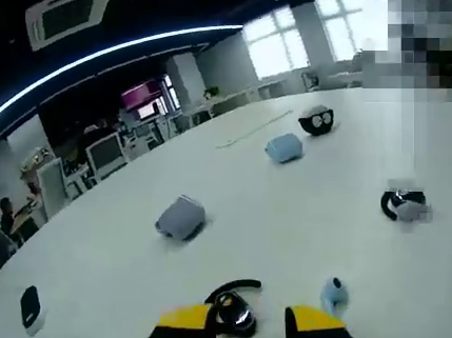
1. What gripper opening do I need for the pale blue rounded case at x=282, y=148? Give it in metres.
0.055 metres
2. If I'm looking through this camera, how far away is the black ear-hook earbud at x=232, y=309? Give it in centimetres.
12.2 centimetres
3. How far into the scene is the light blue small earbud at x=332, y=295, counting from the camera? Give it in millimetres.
115 millimetres
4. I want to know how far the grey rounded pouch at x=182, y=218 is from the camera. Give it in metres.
0.230 metres
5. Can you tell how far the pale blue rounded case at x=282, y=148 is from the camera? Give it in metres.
0.314 metres
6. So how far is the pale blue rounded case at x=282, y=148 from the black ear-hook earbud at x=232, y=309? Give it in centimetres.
24.6 centimetres
